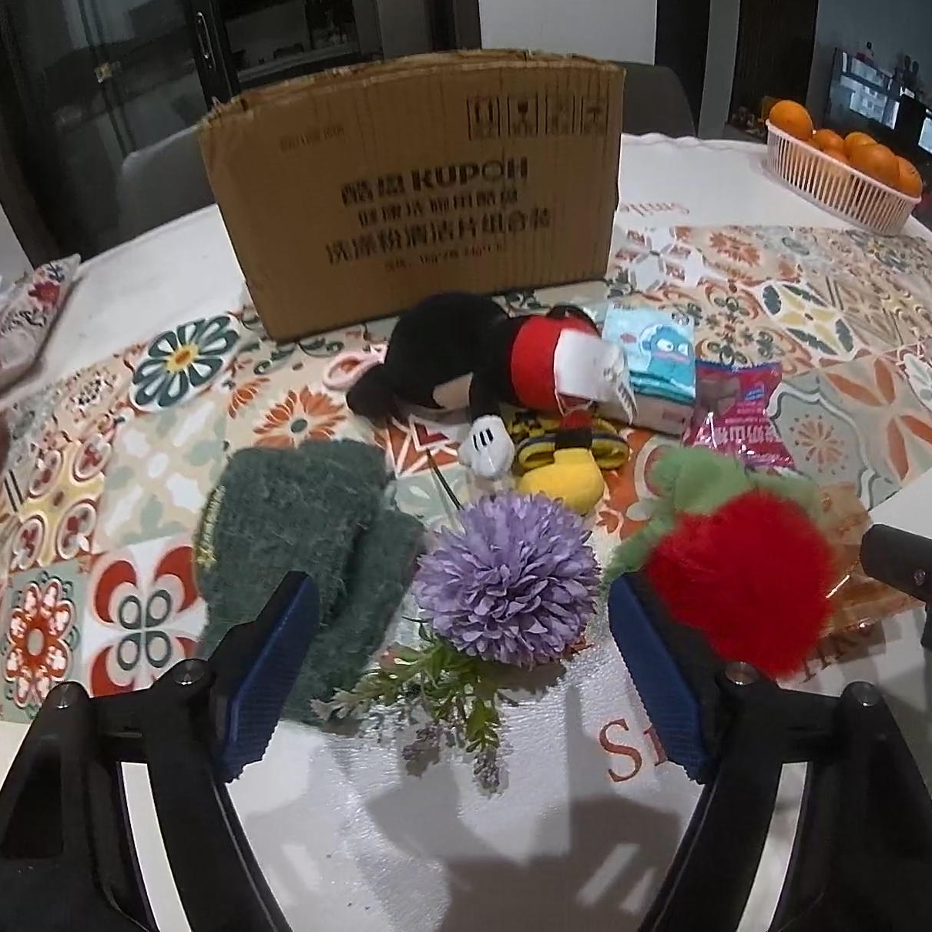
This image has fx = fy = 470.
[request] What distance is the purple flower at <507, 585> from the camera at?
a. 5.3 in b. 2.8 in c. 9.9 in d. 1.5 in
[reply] a
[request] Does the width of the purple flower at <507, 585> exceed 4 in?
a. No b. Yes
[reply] a
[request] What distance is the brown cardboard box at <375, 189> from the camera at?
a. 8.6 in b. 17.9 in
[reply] a
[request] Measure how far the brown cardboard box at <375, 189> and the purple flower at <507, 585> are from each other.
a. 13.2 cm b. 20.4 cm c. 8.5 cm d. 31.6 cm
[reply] b
